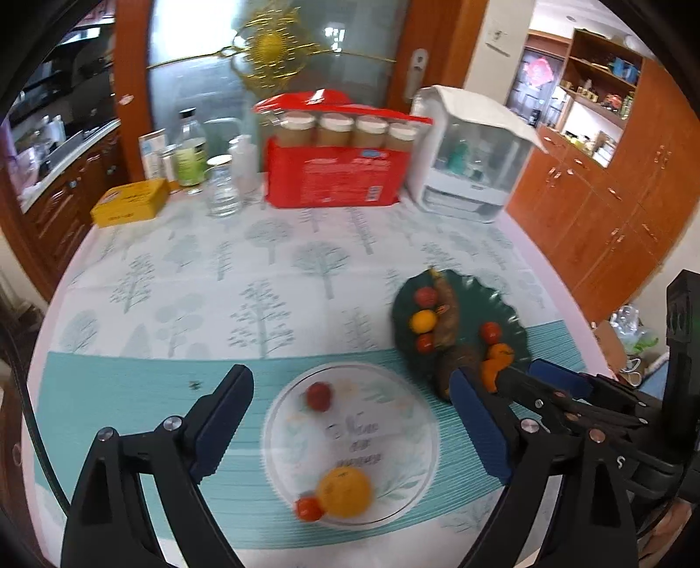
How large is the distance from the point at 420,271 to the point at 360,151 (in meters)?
0.242

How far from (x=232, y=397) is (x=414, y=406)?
26.6 centimetres

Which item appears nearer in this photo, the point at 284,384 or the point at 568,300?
the point at 284,384

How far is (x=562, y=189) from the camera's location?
1.394 meters

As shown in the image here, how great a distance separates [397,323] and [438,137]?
383 millimetres

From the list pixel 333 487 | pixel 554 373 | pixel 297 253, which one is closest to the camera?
pixel 554 373

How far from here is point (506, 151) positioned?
46.7 centimetres

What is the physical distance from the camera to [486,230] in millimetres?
598

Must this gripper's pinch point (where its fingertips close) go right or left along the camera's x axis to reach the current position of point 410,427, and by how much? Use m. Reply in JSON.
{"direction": "right", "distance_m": 0.073}

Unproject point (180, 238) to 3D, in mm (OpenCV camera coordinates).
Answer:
(-307, -106, 416)

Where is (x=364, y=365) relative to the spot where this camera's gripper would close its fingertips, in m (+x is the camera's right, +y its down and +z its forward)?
(0.020, 0.053, 0.199)

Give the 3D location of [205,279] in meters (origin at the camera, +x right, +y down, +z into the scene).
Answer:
(-0.218, -0.025, 0.369)

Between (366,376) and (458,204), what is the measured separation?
1.568 feet

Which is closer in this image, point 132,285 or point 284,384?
point 284,384

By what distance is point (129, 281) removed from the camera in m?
0.337

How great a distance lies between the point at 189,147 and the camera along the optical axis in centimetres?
42.8

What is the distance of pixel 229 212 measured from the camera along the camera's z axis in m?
0.472

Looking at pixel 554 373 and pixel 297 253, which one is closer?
pixel 554 373

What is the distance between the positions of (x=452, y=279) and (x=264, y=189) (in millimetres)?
436

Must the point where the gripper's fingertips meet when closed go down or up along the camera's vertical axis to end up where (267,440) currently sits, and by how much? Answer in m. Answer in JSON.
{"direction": "down", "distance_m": 0.121}

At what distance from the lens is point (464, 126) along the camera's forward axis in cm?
42.8

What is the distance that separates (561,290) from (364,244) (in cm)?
50.5

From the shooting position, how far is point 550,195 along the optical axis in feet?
4.984

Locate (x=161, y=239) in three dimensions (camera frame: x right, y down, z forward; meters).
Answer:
(-0.350, -0.107, 0.408)

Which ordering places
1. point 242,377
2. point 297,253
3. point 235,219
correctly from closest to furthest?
point 242,377 < point 297,253 < point 235,219

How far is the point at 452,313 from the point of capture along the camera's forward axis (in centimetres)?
34.8

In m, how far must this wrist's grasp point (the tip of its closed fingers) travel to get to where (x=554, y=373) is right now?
0.161
